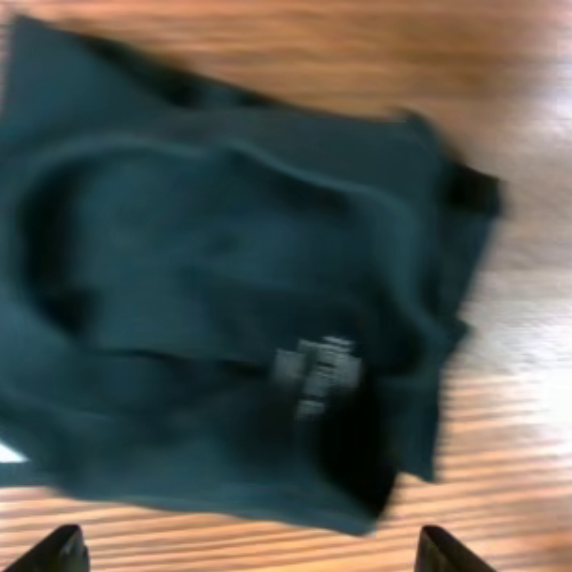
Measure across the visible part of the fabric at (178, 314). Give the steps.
Actual size ≈ 13.0 cm
Edge pixels: (132, 500), (236, 88)
Size in the image = sqrt((236 - 132)^2 + (500 - 88)^2) = 425 px
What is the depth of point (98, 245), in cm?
15.1
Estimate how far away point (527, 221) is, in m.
0.229
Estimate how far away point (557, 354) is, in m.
0.258
